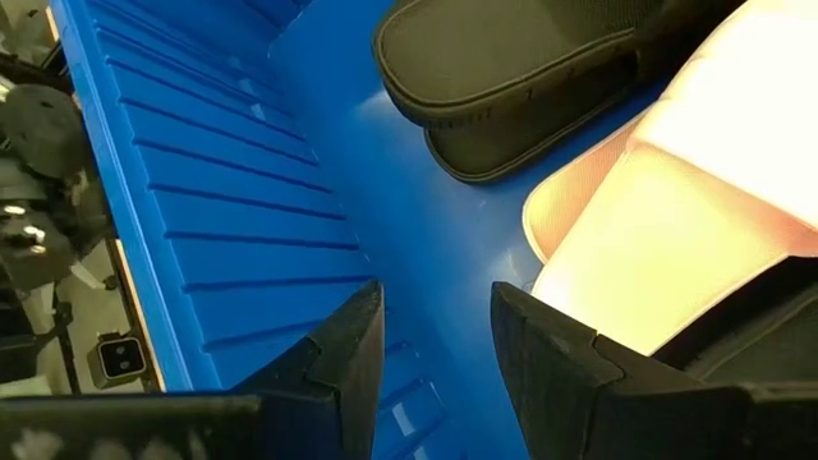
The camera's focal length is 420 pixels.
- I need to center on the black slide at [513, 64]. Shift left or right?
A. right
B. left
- A. right
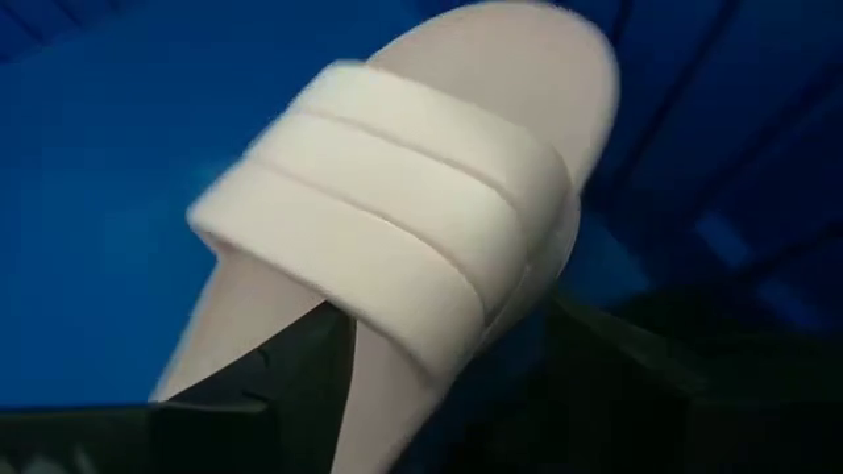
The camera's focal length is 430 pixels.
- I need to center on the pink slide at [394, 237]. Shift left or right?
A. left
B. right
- A. left
